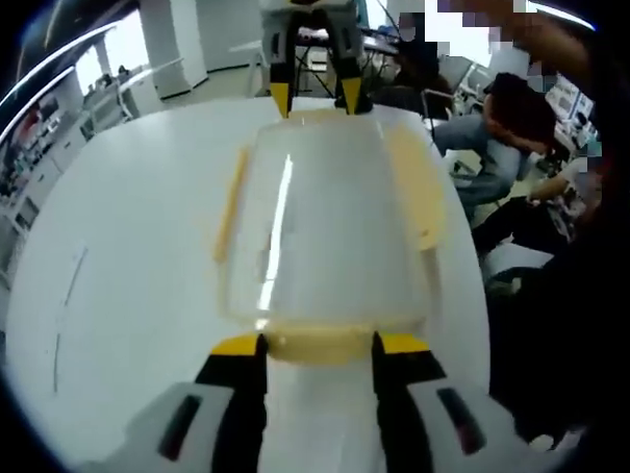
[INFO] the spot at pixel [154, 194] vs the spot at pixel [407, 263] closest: the spot at pixel [407, 263]
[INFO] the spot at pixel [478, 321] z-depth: 17.4 cm
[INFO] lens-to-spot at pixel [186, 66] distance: 236.3 cm
